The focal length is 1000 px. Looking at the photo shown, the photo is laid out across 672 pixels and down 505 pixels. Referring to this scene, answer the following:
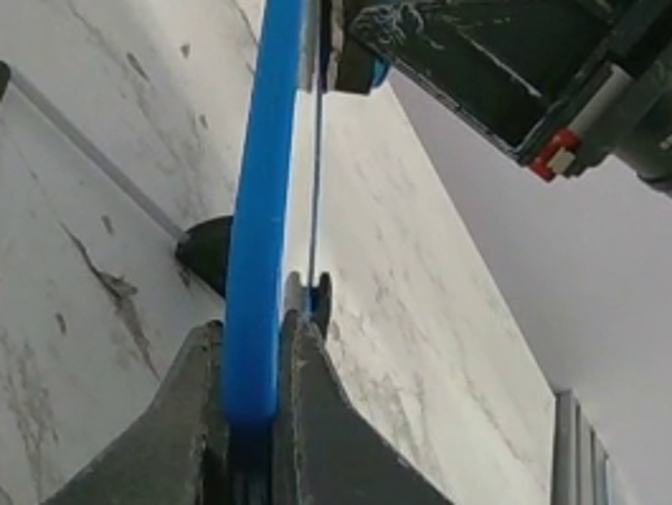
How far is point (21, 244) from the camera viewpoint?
0.30 metres

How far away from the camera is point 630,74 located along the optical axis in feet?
1.19

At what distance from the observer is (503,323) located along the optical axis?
2.626 feet

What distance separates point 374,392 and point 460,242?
0.31 metres

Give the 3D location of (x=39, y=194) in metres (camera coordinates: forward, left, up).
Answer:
(0.320, 0.098, 0.019)

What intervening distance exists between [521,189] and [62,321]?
626 mm

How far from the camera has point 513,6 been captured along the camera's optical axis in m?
0.36

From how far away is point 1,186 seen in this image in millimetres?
303

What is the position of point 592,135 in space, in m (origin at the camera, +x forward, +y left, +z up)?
(0.365, -0.092, 0.042)

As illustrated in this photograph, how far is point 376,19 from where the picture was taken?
36.5cm

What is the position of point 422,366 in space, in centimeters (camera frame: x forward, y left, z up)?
(58.7, -4.9, -6.6)

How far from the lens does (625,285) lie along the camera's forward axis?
0.89 metres

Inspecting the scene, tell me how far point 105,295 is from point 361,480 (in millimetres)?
255

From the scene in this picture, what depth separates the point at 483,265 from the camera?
2.731 ft

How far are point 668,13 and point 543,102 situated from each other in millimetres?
52

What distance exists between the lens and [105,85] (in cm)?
38.8

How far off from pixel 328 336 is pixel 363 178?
0.18 metres
